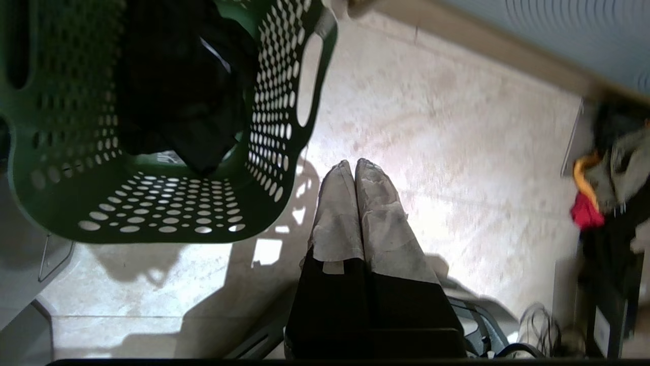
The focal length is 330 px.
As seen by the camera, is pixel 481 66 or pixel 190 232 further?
pixel 481 66

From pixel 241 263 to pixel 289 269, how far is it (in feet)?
0.386

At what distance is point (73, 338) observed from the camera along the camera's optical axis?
60.3cm

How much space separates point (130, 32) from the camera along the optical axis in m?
0.539

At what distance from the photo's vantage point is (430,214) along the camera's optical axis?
3.122ft

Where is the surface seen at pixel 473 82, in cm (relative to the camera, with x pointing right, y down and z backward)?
(43.9, -30.4, -97.3)

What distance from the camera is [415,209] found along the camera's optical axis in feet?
3.051

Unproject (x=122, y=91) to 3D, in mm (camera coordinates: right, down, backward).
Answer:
(-342, -156, -550)

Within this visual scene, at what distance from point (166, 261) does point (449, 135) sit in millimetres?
798

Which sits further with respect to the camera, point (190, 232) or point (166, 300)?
point (166, 300)

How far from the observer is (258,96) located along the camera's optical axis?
0.632m

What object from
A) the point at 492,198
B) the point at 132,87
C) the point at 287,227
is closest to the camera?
the point at 132,87

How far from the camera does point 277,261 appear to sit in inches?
30.36

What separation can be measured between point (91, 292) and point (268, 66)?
52.7 cm

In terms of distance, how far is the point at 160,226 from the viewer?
41.9 cm

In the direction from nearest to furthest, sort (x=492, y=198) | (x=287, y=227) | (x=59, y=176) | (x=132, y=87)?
(x=59, y=176)
(x=132, y=87)
(x=287, y=227)
(x=492, y=198)

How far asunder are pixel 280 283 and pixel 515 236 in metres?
0.788

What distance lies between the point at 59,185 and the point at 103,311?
1.211 ft

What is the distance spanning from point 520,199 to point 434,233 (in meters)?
0.345

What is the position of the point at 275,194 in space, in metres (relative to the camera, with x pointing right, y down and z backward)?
(-0.072, 0.015, -0.476)

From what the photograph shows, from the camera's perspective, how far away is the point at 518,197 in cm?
106.0

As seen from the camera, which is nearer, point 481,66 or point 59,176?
point 59,176

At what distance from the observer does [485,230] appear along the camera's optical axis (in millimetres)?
1025
